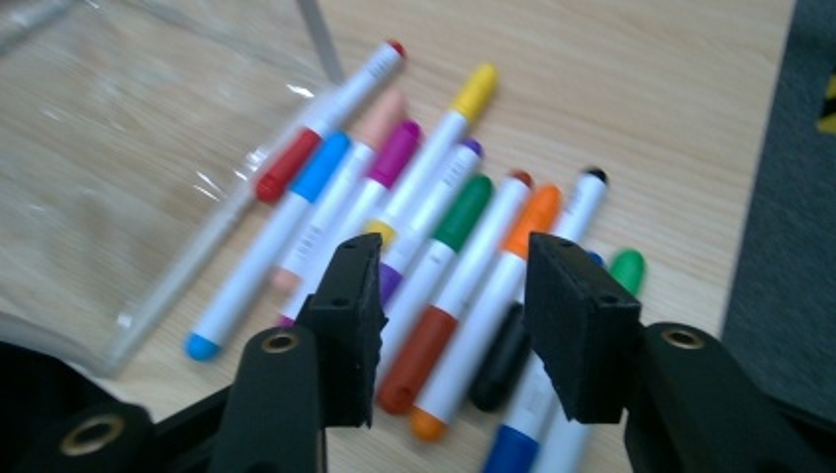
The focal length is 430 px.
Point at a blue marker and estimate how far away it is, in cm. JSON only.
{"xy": [213, 330], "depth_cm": 18.9}
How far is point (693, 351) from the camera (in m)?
0.064
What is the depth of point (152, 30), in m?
0.308
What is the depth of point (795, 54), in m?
1.187
